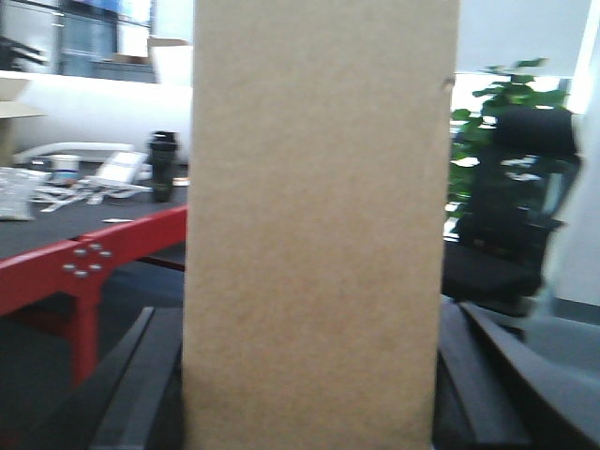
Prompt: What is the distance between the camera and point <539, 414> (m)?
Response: 0.071 meters

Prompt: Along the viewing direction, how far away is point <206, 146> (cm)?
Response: 8.5 centimeters

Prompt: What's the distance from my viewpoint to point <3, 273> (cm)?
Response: 92.3 centimeters

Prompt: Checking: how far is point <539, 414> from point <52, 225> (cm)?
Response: 131.9 centimeters

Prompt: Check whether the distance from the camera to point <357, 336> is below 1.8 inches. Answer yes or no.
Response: No

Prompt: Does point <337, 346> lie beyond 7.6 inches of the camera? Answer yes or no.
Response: No

